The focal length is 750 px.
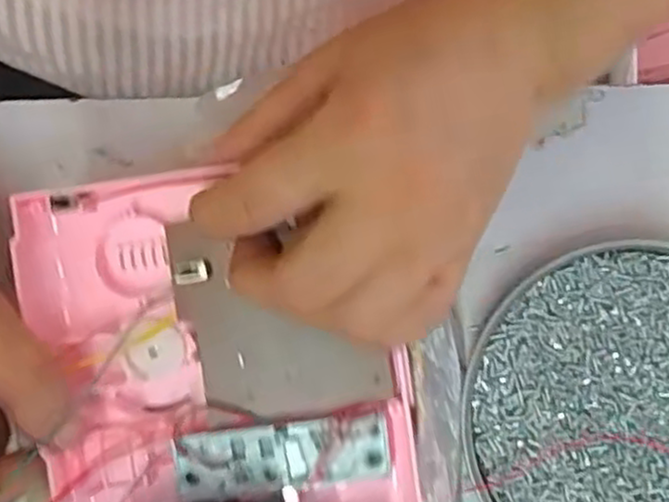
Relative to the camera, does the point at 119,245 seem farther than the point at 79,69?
No

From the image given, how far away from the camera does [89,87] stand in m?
0.363

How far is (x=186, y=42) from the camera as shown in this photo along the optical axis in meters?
0.365

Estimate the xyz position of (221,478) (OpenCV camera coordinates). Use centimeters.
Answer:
(-4.0, 8.1, 27.3)

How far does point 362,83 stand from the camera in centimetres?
22.5

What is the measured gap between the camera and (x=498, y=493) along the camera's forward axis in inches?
11.41

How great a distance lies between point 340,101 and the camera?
225mm

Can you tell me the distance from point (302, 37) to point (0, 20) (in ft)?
0.443

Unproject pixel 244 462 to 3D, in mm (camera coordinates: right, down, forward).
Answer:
(-32, 75, 270)

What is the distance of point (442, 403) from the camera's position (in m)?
0.277

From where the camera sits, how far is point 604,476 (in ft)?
0.958

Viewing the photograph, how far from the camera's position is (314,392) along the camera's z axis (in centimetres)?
27.4

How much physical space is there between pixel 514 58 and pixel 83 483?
0.216 metres

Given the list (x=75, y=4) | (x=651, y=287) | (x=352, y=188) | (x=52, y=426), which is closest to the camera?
(x=352, y=188)

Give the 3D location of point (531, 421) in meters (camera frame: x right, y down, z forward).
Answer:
(0.079, 0.068, 0.294)

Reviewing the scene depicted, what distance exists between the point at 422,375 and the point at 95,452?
12.5 centimetres

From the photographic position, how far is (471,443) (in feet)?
0.945

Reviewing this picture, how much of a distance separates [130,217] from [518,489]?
18.2 cm

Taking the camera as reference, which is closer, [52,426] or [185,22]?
[52,426]

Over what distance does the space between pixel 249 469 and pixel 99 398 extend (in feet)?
0.207

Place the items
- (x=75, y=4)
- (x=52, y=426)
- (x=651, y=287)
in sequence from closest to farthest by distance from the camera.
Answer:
(x=52, y=426), (x=651, y=287), (x=75, y=4)

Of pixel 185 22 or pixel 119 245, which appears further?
pixel 185 22

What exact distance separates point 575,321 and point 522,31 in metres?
0.120
